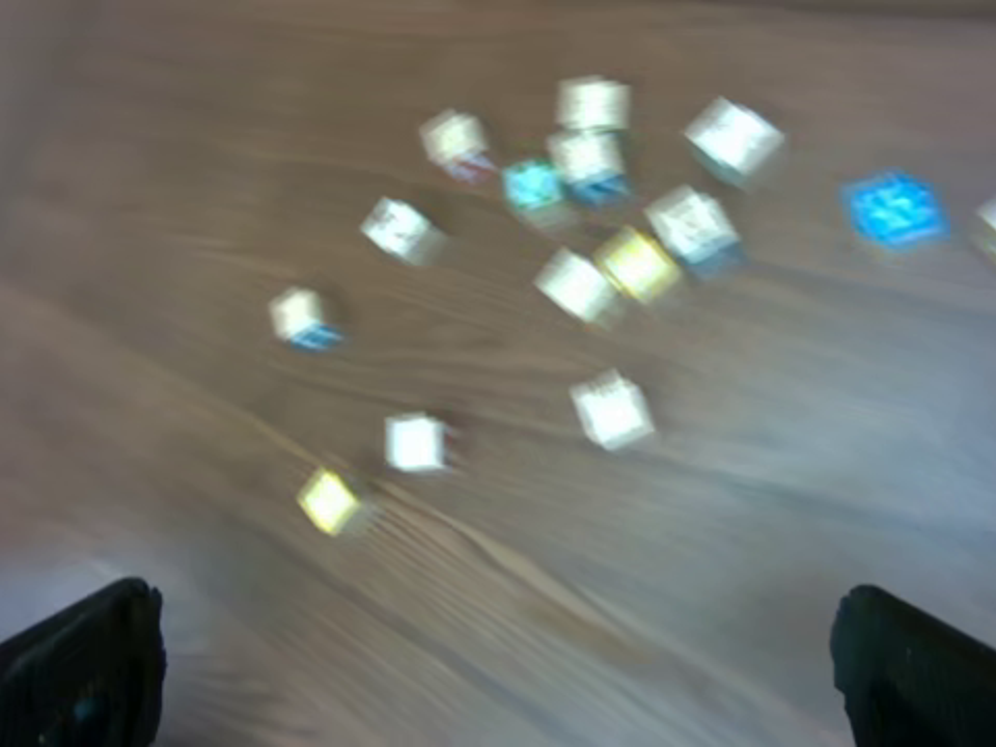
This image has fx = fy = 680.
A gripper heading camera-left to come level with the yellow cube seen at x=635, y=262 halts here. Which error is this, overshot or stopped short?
overshot
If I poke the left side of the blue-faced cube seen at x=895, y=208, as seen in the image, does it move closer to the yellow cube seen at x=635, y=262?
no
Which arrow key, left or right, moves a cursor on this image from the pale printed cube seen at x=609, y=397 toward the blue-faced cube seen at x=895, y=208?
right
